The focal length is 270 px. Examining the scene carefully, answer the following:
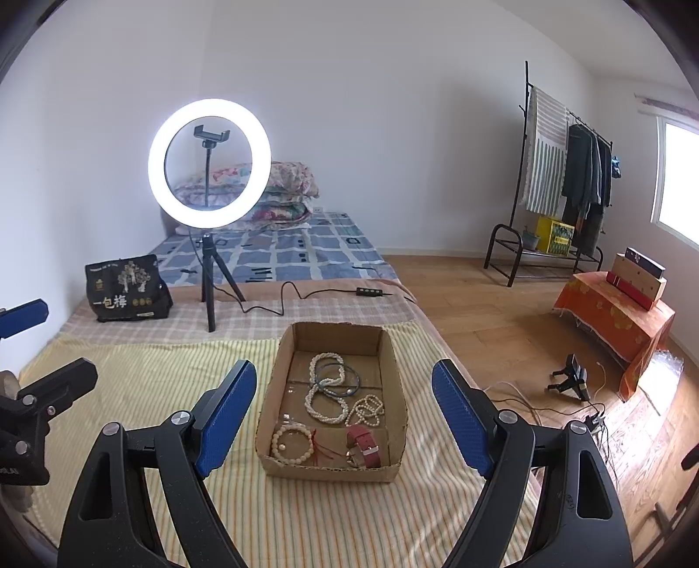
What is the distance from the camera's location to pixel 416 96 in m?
1.438

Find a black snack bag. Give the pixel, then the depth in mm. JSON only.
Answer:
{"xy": [125, 289], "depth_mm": 484}

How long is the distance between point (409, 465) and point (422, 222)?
182.4 cm

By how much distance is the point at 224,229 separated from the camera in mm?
1196

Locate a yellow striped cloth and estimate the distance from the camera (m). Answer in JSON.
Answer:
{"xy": [153, 380], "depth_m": 0.367}

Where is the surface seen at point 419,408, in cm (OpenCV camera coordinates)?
(11.7, 18.2, 37.8)

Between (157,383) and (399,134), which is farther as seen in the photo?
(399,134)

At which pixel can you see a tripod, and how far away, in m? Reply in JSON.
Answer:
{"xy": [208, 261], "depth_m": 0.522}

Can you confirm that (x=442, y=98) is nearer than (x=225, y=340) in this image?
No

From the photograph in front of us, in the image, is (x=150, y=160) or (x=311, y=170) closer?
(x=150, y=160)

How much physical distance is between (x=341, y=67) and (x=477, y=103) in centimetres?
103.5

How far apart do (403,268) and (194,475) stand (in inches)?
69.36

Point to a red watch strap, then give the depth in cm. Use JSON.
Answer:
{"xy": [365, 446], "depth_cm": 26.1}

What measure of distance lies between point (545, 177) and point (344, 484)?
84.04 inches

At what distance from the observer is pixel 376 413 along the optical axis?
36.5 centimetres

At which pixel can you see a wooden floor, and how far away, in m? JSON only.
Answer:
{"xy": [503, 332], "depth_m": 1.134}

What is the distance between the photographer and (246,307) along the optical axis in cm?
60.7

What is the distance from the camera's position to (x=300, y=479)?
10.57 inches

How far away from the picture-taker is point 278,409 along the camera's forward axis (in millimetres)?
349

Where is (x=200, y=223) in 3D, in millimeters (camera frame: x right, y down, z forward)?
(-289, -137, 476)

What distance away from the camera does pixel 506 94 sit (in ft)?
4.690

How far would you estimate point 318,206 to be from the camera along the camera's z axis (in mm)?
1725

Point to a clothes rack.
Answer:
(564, 175)
